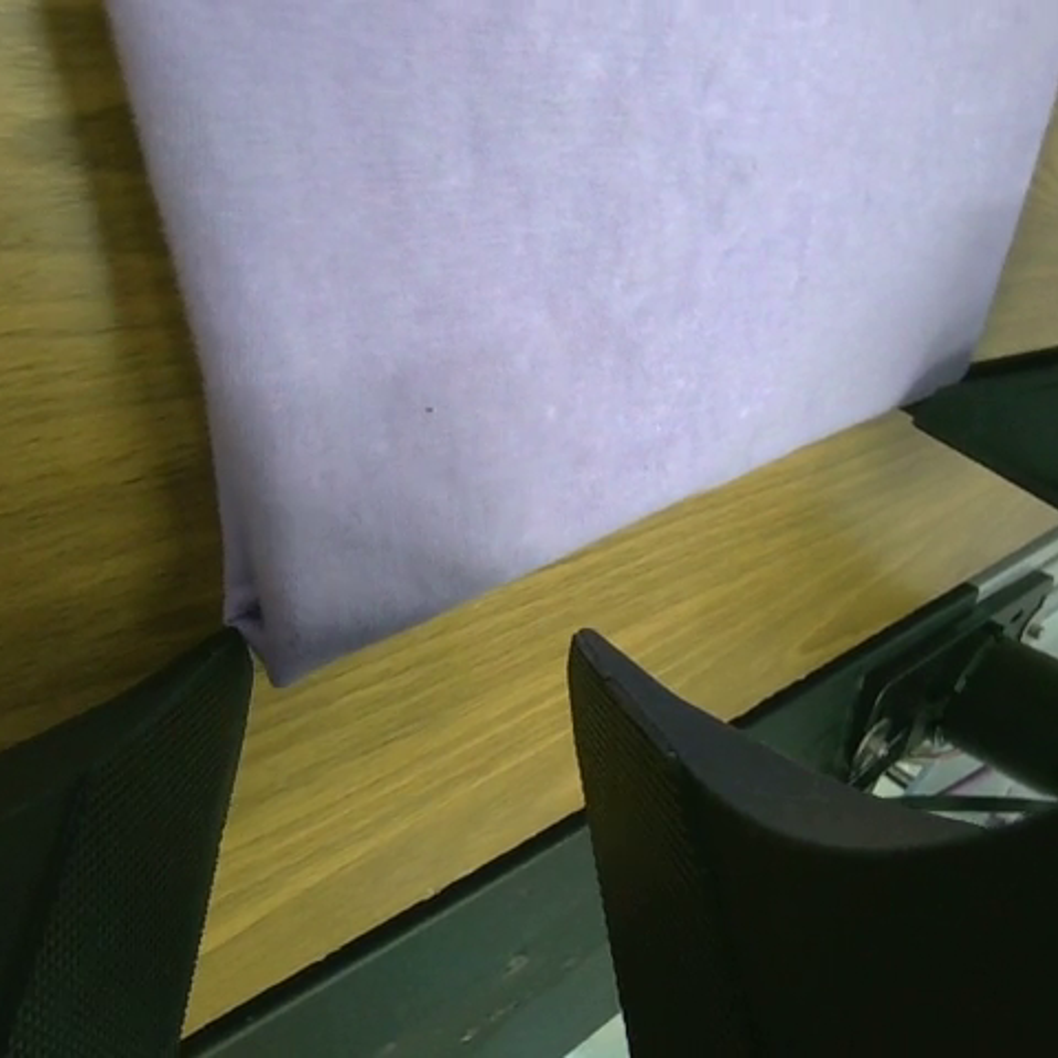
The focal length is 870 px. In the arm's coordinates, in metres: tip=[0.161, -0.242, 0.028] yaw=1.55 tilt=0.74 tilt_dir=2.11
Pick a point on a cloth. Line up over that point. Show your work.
Cloth: at (536, 265)
Where the gripper would land: (387, 637)
Error right in the image: about 0.034 m
Error up in the image: about 0.059 m
Image right, in the arm's axes = (cos(yaw), sin(yaw)) = (cos(1.55), sin(1.55)) = (0.021, 1.000)
Image up, in the arm's axes = (-sin(yaw), cos(yaw)) = (-1.000, 0.021)
Move = error right * image right + error up * image up = 0.034 * (0.021, 1.000) + 0.059 * (-1.000, 0.021) = (-0.058, 0.035) m
Target = tip + move = (0.161, -0.242) + (-0.058, 0.035) = (0.103, -0.207) m
Length of the move = sqrt((-0.058)^2 + 0.035^2) = 0.068 m
Lined up already (within 0.02 m)? 0.068 >= 0.02, so no
